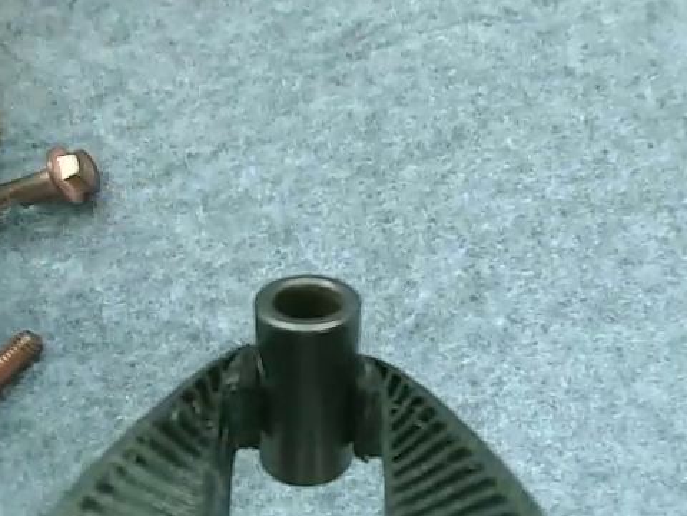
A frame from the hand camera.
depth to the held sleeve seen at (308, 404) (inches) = 4.3
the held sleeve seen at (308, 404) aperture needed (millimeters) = 18
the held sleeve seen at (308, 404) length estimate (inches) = 1.5
